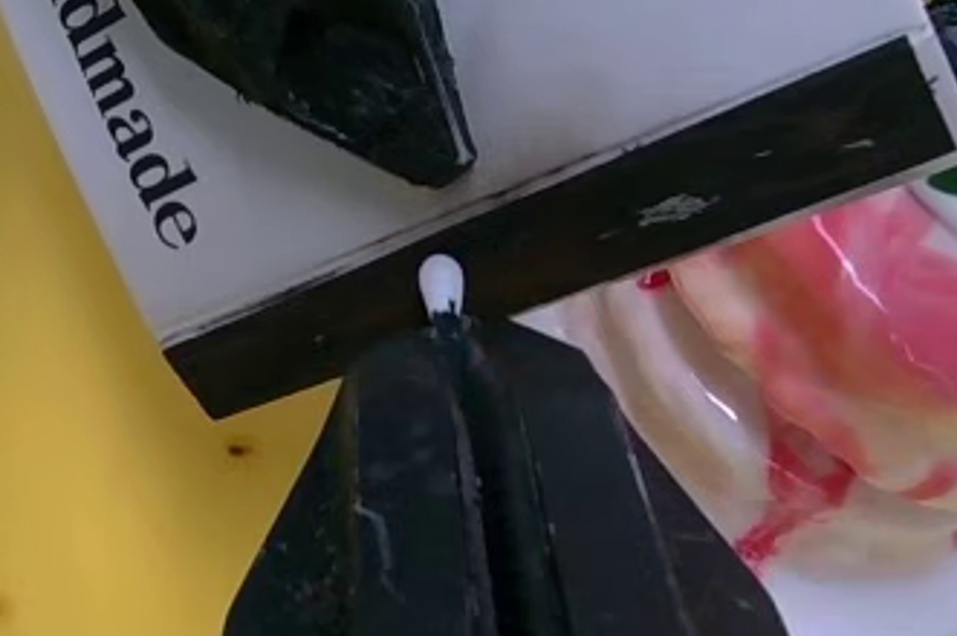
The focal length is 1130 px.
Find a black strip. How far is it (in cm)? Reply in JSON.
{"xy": [857, 122], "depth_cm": 10.1}
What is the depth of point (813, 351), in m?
0.15
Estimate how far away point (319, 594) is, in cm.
6.6
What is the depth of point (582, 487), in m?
0.07
